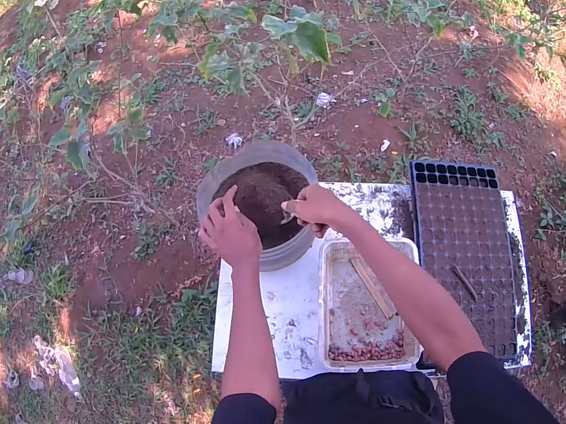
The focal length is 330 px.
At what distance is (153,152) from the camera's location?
1916 millimetres

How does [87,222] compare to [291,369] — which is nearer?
[291,369]

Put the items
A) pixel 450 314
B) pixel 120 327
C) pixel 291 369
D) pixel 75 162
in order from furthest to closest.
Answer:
pixel 120 327, pixel 291 369, pixel 75 162, pixel 450 314

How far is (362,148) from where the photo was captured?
1.632 meters

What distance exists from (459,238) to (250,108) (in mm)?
1560

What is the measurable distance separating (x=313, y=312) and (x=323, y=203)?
33.1cm

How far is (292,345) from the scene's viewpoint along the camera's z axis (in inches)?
27.59

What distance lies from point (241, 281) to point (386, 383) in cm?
30.6

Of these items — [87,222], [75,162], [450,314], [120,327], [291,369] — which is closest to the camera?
[450,314]

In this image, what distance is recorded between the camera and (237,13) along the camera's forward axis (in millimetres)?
663

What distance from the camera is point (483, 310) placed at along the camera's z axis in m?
0.633

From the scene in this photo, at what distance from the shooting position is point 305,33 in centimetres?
42.1

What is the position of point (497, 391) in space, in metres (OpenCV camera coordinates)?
(0.205, 0.167, 0.223)

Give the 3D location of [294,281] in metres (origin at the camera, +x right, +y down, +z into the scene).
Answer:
(0.027, 0.167, 0.765)

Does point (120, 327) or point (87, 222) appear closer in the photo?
point (120, 327)

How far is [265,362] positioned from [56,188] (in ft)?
7.432

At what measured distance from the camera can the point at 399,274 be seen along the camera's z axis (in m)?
0.401

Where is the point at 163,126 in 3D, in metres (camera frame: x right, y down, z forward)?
(-0.778, -0.567, 1.975)

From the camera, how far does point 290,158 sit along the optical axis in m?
0.665

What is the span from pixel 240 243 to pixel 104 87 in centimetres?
239.2

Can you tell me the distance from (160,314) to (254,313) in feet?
4.063

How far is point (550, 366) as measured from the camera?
107.6 centimetres
